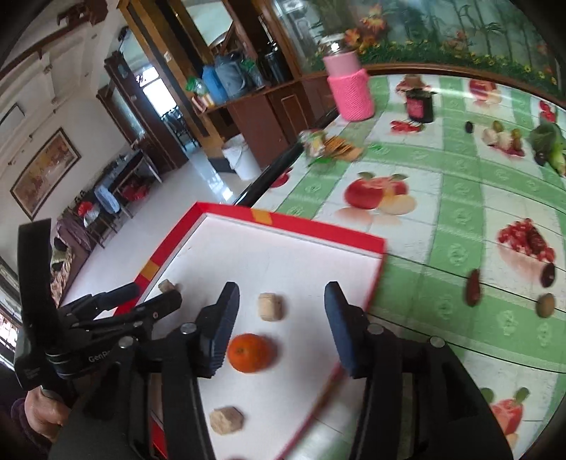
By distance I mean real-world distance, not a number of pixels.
> Measure the straight-line distance from point (324, 188) to point (363, 182). Tell me briefly.
The estimated distance from point (363, 182) to point (324, 188) is 5.1 centimeters.
> What distance separates point (363, 182) from the camera? Tell me briefly.
The depth at point (363, 182) is 25.8 centimeters.
> How far into the scene is point (143, 188), counting from the camera? Tell me briefly.
The distance between the lens and point (143, 188) is 328.2 centimeters.
> I'd like the distance from the camera to point (253, 396). Tell me briefly.
Looking through the camera, point (253, 396) is about 13.7 centimeters away.
